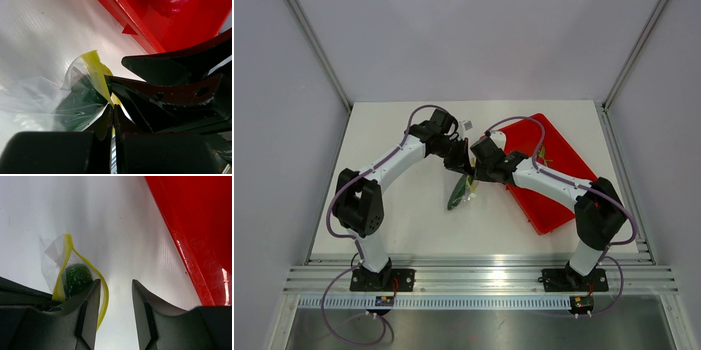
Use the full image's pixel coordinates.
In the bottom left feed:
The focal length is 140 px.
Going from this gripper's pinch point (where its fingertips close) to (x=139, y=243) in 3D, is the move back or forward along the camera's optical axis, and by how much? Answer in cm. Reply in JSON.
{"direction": "forward", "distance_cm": 8.8}

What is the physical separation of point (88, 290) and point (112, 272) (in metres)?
0.147

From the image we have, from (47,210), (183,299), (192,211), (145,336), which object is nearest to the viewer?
(145,336)

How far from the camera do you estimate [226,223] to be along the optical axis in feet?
0.664

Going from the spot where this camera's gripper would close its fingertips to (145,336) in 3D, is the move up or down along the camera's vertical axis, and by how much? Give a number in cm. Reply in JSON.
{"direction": "down", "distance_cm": 2.3}

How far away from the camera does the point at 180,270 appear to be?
0.231 m

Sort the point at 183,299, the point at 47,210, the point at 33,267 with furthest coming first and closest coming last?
the point at 33,267 → the point at 47,210 → the point at 183,299

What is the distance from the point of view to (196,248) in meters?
0.217

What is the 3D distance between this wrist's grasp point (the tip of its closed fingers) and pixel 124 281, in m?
0.108

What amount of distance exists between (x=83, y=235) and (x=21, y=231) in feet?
0.445

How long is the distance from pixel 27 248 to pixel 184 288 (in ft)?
1.016

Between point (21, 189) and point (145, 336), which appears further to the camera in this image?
point (21, 189)

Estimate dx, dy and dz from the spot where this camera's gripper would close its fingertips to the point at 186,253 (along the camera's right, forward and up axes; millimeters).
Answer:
(77, 4, 31)

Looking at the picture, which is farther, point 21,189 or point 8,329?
point 21,189

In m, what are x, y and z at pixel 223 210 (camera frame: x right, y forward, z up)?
(0.151, 0.200, 0.076)

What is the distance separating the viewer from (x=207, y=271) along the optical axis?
22.0 centimetres

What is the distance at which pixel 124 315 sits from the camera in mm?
269

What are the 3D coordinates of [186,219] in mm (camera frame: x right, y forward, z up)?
(104, 213, 68)

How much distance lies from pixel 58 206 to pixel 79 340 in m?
0.251

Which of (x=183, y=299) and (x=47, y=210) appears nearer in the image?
(x=183, y=299)

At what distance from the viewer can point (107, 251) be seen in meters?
0.252

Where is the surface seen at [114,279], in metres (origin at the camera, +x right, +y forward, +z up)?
(-0.006, 0.259, -0.027)

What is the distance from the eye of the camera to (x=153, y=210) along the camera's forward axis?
8.79 inches

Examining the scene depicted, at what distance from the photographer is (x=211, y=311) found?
0.109ft

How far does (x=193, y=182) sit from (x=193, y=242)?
0.086 m

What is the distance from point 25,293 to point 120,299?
0.191 metres

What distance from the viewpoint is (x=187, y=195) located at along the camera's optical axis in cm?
20.6
